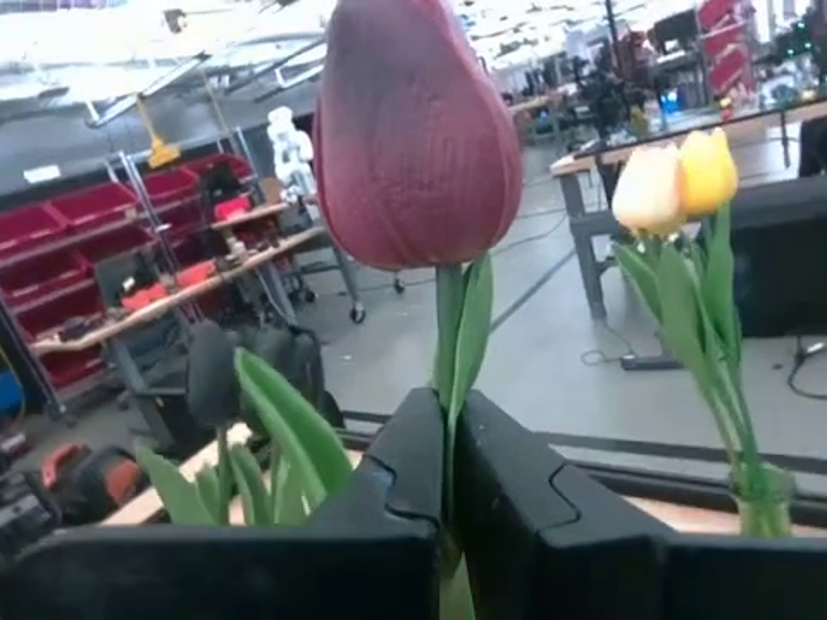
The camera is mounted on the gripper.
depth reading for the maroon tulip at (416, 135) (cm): 8.2
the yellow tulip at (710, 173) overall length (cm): 4.3
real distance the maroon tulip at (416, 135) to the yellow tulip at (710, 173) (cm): 29.0
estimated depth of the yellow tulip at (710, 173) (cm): 31.0
